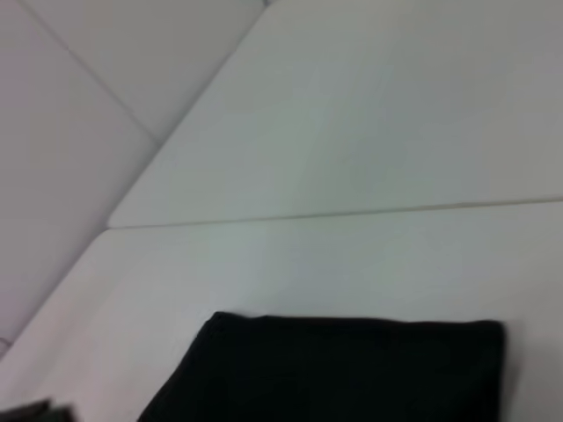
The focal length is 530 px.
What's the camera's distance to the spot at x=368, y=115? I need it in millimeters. 566 millimeters
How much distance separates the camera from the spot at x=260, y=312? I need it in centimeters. 45.2 centimeters
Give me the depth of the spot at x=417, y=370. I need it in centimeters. 32.4 centimeters
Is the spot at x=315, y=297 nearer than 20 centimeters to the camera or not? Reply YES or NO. NO
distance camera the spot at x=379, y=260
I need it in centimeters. 41.0 centimeters
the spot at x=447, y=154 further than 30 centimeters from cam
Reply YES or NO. YES
